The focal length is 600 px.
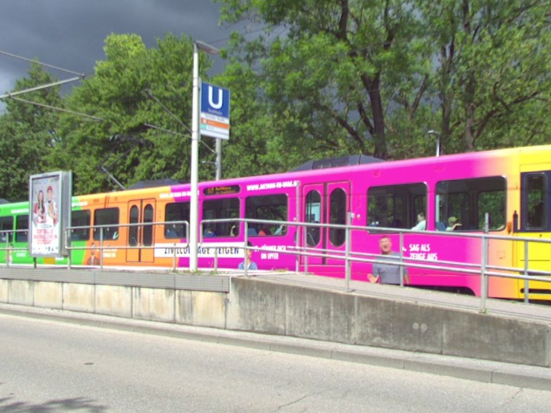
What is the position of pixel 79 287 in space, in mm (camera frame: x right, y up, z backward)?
(-4086, -1628, -12135)

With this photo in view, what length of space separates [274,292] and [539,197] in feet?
20.4

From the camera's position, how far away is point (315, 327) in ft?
27.7

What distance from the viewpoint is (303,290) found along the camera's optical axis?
8.65 metres

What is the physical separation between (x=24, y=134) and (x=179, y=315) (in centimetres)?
2772

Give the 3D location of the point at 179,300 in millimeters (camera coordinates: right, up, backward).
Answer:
(-1649, -1568, -10157)

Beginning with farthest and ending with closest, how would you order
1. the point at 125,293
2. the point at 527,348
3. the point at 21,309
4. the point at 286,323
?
the point at 21,309 → the point at 125,293 → the point at 286,323 → the point at 527,348

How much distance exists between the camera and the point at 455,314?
7256mm

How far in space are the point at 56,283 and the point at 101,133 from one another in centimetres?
1802

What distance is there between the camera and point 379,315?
7882 mm

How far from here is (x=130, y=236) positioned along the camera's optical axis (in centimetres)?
2033

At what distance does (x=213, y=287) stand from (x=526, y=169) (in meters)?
6.84

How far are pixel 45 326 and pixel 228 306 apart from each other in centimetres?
397

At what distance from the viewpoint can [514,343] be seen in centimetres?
687

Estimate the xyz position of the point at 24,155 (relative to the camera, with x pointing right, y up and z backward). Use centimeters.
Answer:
(-1407, 279, -3287)

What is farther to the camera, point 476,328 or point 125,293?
point 125,293

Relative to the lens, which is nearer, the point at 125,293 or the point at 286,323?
the point at 286,323

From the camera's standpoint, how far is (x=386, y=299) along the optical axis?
25.9 feet

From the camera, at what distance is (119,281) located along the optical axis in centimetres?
1126

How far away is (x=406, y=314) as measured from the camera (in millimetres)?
7614

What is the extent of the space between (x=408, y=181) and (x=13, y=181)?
26.3 m

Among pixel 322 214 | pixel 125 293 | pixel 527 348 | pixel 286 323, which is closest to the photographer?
pixel 527 348

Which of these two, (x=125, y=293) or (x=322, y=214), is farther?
(x=322, y=214)
